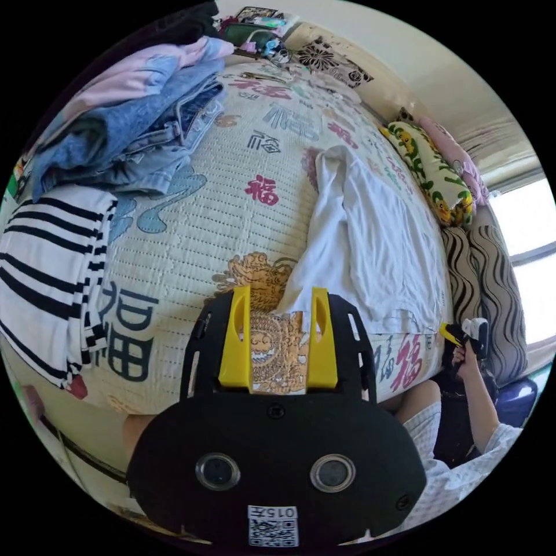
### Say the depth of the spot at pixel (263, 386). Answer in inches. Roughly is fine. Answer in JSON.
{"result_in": 5}

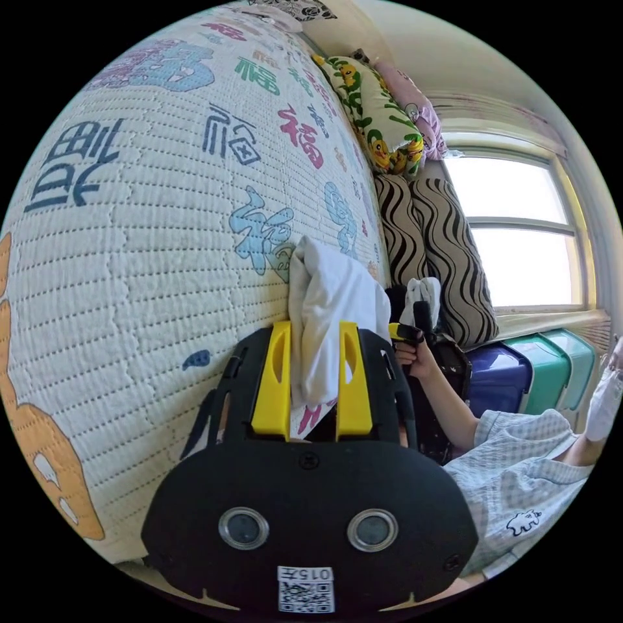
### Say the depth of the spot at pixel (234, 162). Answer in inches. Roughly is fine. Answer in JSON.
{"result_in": 3}

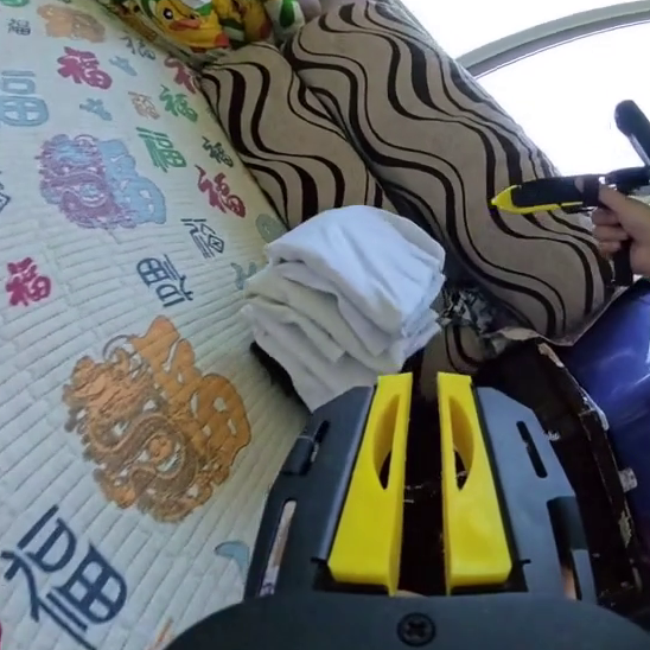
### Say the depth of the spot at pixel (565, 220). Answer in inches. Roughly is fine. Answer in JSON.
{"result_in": 18}

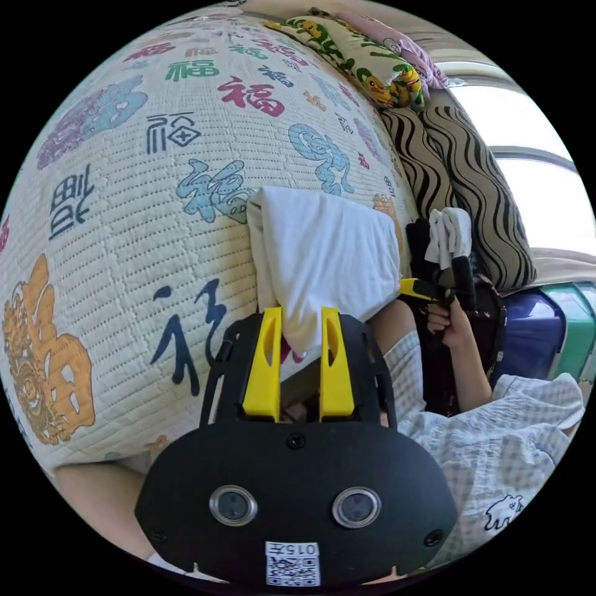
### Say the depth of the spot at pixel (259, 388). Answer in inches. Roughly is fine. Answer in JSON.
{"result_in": 3}

